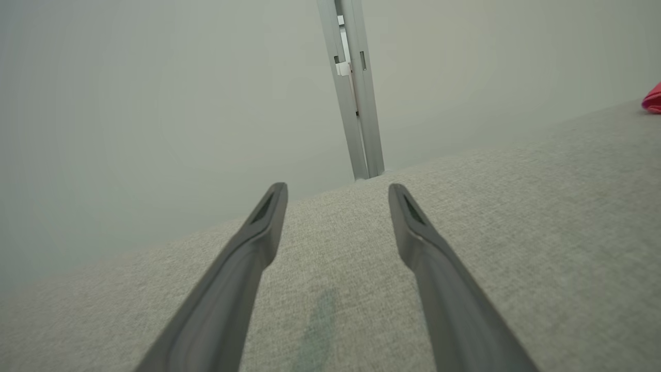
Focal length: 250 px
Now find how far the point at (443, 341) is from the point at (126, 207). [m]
They're about 0.599 m apart.
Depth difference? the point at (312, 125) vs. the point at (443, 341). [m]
The point at (312, 125) sits 0.458 m further back.
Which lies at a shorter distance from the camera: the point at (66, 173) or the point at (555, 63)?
Closer: the point at (66, 173)
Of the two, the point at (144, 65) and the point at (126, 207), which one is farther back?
My answer is the point at (126, 207).
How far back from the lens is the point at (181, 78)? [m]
About 0.433 m from the camera.
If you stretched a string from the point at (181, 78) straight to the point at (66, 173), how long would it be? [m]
Roughly 0.274 m.
